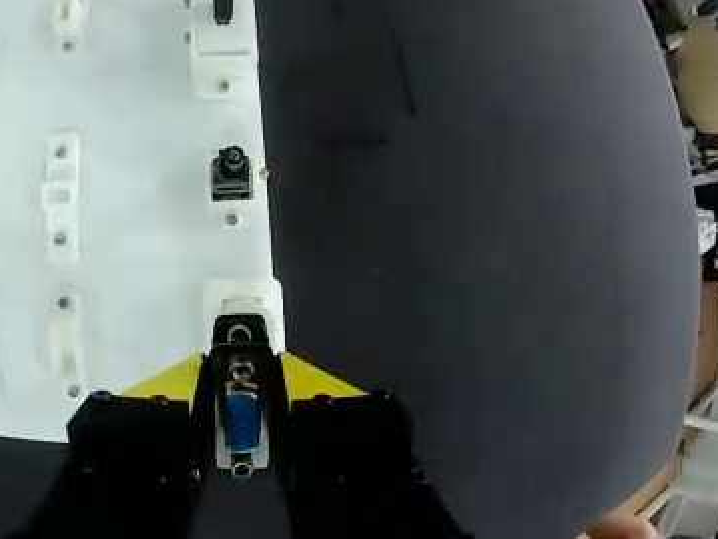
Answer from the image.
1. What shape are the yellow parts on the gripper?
They are roughly triangular.
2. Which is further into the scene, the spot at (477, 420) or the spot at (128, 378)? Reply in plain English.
That would be the spot at (477, 420).
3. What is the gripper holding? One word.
Connector
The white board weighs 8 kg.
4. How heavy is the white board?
It weighs 8 kg.
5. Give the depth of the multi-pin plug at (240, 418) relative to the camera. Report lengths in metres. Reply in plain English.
It's about 0.099 metres away.
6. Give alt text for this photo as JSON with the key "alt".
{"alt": "A black and yellow gripper around a blue-faced connector at the edge of a white board on a dark table"}
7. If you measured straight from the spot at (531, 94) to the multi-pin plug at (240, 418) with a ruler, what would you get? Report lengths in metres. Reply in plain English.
I get 0.263 metres.
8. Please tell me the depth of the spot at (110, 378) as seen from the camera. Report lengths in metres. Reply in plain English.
Close to 0.162 metres.
